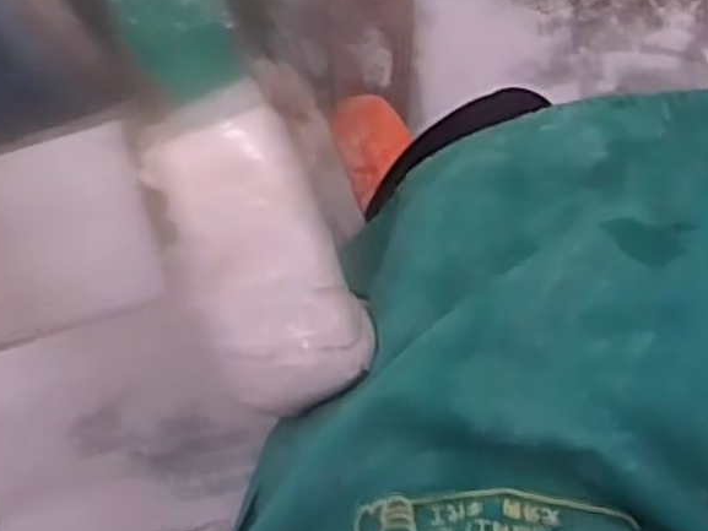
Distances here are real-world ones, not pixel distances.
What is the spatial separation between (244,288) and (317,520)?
12.2 cm

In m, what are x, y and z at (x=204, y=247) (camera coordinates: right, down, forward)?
(-0.078, -0.010, 0.490)

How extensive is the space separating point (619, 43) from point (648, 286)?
74.8 centimetres

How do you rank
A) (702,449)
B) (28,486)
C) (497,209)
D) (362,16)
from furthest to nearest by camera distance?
(28,486), (362,16), (497,209), (702,449)

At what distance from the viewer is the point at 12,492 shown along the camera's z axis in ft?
4.096

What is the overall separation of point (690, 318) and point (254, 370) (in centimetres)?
22.5

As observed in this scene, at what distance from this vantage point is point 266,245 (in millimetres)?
475

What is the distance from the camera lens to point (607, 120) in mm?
532

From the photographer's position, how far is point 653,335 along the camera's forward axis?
0.486 metres

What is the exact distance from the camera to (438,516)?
1.571 feet

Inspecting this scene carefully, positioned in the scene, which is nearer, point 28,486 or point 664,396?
point 664,396

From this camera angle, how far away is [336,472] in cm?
47.1

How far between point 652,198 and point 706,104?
5.8 cm

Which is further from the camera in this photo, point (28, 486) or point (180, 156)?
point (28, 486)

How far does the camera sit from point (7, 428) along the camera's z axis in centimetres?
124.0

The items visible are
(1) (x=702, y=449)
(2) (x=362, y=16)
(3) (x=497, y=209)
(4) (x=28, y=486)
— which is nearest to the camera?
(1) (x=702, y=449)

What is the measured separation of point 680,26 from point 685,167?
0.718 m

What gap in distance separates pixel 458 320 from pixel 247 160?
0.136 m

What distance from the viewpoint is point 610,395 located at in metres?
0.479

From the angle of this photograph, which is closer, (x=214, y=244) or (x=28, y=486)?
(x=214, y=244)

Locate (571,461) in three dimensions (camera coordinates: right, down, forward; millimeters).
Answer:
(107, 97, 458)

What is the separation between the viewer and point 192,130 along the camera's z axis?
483 millimetres

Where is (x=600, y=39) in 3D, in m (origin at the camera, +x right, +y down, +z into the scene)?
(0.310, -0.284, 1.161)
